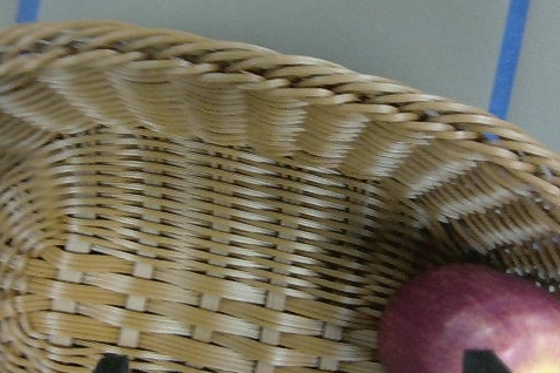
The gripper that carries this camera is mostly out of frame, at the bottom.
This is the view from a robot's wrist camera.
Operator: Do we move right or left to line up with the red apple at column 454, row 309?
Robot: Right.
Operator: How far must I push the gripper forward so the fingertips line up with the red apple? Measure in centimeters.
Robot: Approximately 5.4 centimetres.
